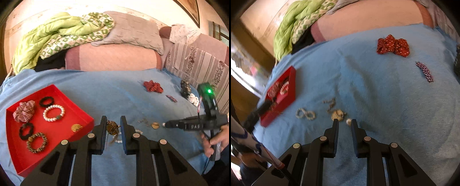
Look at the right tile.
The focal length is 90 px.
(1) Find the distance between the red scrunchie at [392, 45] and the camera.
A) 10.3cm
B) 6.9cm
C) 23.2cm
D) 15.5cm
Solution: D) 15.5cm
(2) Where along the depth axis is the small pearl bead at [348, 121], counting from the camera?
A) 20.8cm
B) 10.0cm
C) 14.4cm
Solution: C) 14.4cm
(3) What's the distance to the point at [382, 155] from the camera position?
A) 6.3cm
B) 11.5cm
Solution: A) 6.3cm
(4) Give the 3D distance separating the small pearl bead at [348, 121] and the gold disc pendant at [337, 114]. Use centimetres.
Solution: 2.8cm
